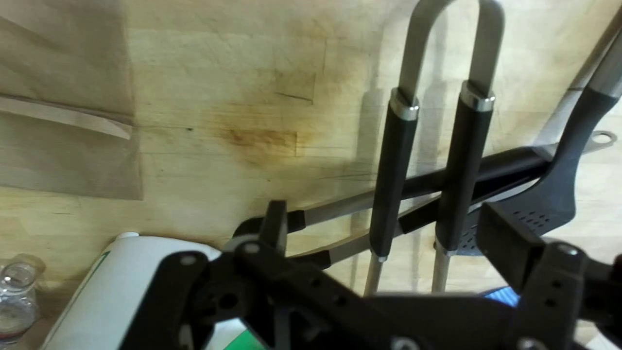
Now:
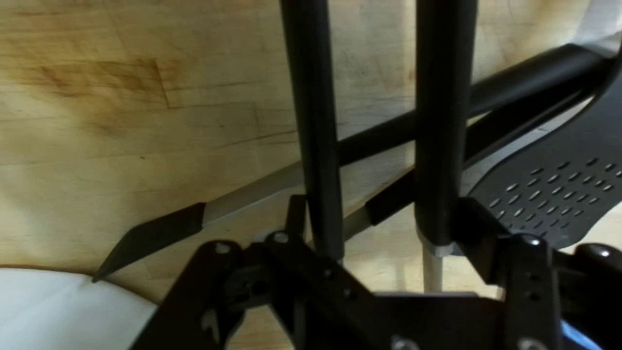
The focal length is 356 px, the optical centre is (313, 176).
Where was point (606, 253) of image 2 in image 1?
on the gripper
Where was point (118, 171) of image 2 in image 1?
[251, 186]
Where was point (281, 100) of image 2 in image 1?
[361, 158]
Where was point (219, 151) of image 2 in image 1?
[316, 181]
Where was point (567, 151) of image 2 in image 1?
[518, 206]
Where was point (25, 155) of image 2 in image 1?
[199, 173]
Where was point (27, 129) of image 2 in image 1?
[207, 159]
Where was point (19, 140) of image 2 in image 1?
[199, 164]
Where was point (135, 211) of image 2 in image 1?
[252, 209]
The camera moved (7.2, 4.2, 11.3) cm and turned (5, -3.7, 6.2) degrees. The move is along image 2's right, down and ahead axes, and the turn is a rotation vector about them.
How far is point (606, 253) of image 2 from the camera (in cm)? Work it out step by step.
In image 1: it moves with the camera, so can't triangulate
Estimated depth ≈ 11.1 cm
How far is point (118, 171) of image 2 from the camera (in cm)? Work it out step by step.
In image 1: (251, 186)
Lens distortion: small
Without the rotation = (251, 186) rotated by (-5, 3.7, -6.2) degrees = (277, 222)
Parallax in x = 277 − 118 = 159 px
Pixels from centre = 277 − 313 = -36 px
Depth = (focal length × move right − pixels from centre × move ahead) ÷ parallax = (356 × 7.2 − (-36) × 11.3) ÷ 159 = (2563.2 − (-406.8)) ÷ 159 = 2970 ÷ 159 = 18.7 cm
